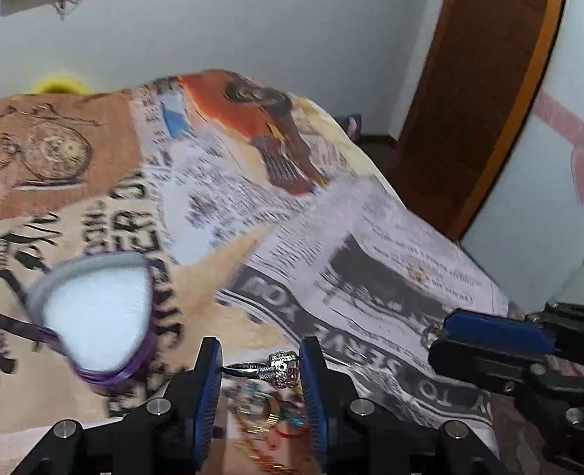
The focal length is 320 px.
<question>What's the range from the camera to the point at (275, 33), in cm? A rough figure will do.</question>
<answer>129 centimetres.</answer>
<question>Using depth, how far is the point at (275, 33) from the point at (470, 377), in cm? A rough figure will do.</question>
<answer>About 159 centimetres.</answer>
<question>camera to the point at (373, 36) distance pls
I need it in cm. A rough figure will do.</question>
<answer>Maybe 156 centimetres.</answer>
